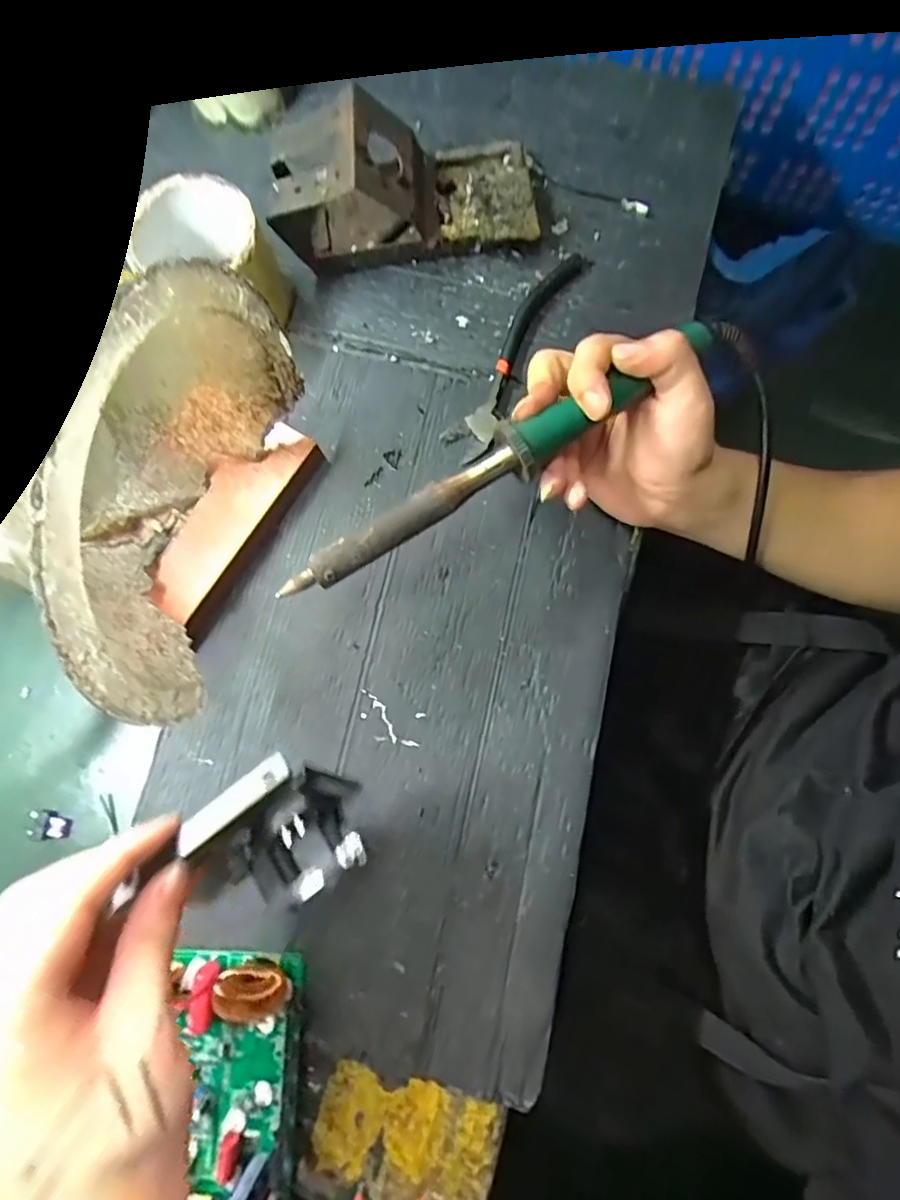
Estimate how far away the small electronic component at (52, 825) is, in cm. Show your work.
Opposite edges: (28, 825), (72, 825)
Physical span ≈ 2.6 cm
Span in pixels = 72 - 28 = 44 px
Focal length ≈ 600 px
Distance from the camera = focal length × physical span / span in pixels = 600 × 2.6 / 44 = 35.5 cm
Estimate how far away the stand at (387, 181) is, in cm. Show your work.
Opposite edges: (266, 218), (539, 218)
Physical span ≈ 18.4 cm
Span in pixels = 539 - 266 = 273 px
Distance from the camera = focal length × physical span / span in pixels = 600 × 18.4 / 273 = 40.4 cm
